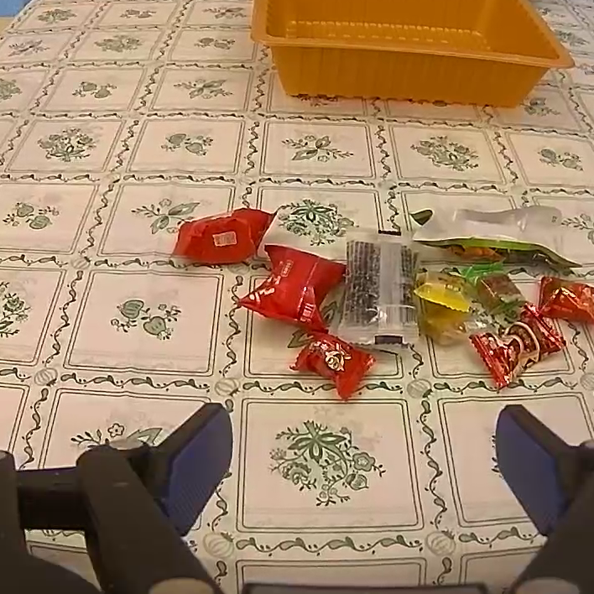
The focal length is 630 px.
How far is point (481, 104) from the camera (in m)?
0.549
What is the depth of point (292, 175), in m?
0.451
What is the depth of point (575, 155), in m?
0.511
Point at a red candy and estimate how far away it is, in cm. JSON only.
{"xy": [328, 356], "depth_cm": 31.5}
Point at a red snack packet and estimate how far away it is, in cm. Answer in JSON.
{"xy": [299, 280], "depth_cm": 33.8}
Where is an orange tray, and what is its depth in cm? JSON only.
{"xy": [361, 53], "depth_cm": 48.1}
